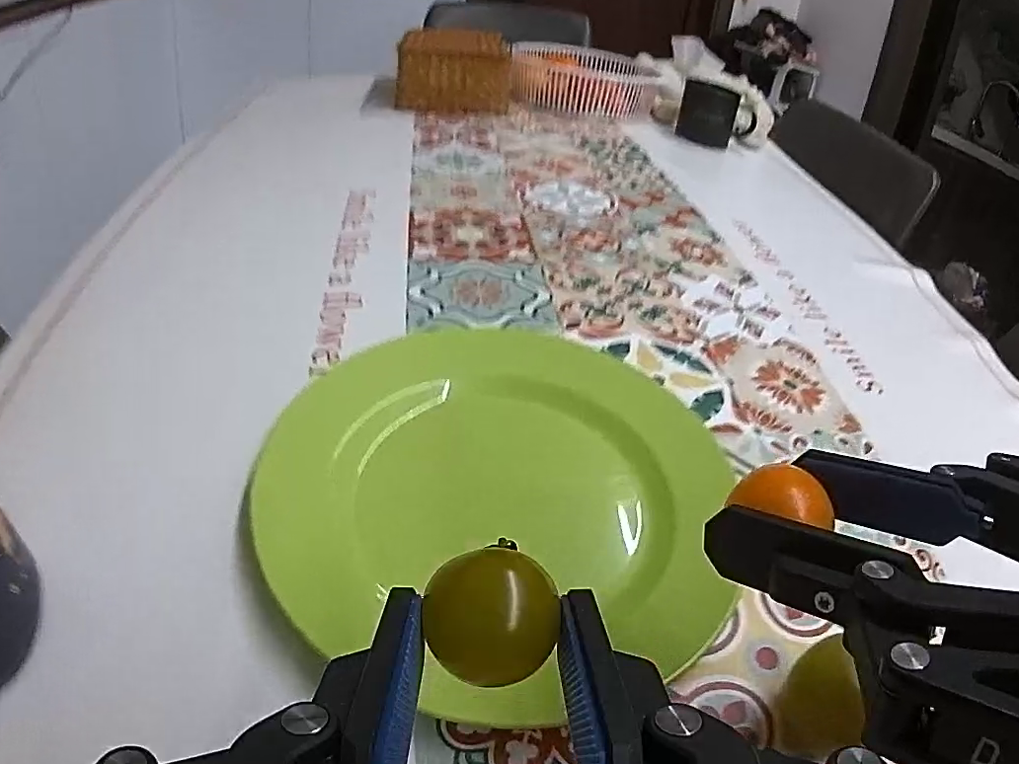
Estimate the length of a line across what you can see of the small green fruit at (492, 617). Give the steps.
Physical size ≈ 2.8 cm
Opposite edges: (469, 551), (515, 683)
Apparent size = √((515 − 469)² + (683 − 551)²) = 140 px
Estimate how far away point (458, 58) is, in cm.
68.0
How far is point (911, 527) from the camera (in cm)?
13.3
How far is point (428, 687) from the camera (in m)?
0.196
